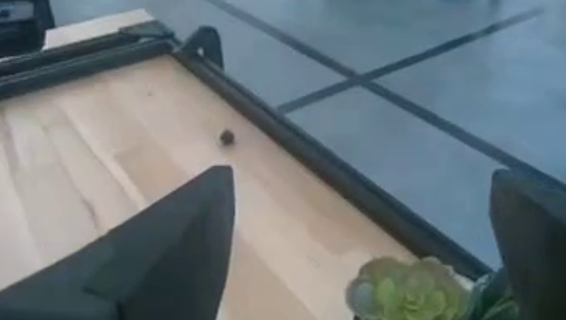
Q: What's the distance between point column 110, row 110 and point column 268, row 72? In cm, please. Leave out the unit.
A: 188.2
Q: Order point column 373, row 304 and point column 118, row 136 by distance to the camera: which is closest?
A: point column 373, row 304
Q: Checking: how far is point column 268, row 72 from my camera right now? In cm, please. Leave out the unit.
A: 248.1
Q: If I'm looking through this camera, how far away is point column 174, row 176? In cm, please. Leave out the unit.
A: 53.1
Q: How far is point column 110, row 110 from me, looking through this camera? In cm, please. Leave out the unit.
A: 63.6
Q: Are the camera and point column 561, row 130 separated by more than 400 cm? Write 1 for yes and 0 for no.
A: 0
